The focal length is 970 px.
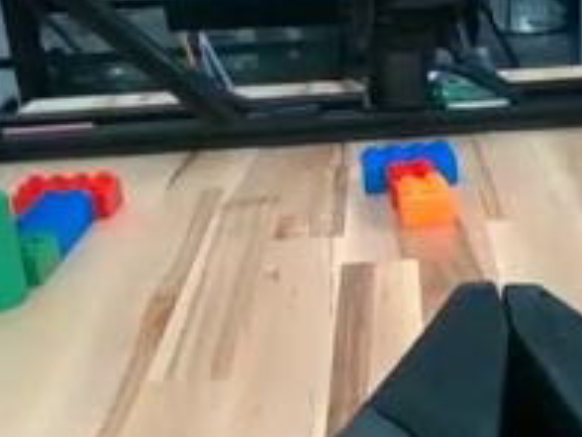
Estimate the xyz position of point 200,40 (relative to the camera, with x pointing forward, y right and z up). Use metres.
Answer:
(1.185, -0.105, 0.217)

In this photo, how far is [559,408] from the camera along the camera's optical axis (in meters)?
0.076

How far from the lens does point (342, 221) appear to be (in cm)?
61.6

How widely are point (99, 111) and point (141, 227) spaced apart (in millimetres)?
221

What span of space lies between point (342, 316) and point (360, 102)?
341 mm

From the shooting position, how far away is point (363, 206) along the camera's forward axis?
25.15 inches

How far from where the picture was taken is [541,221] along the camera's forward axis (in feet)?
1.914

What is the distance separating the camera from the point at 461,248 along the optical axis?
56.5 centimetres

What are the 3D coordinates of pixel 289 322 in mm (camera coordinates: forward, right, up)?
(505, 2, -53)

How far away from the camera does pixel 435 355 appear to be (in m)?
0.085

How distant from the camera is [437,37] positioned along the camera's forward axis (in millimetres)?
736

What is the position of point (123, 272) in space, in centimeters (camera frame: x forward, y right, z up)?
(58.4, -9.4, -3.0)

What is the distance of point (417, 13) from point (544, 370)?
2.180 ft

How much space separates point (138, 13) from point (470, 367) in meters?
1.142

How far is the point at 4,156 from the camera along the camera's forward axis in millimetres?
797

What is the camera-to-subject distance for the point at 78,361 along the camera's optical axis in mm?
494
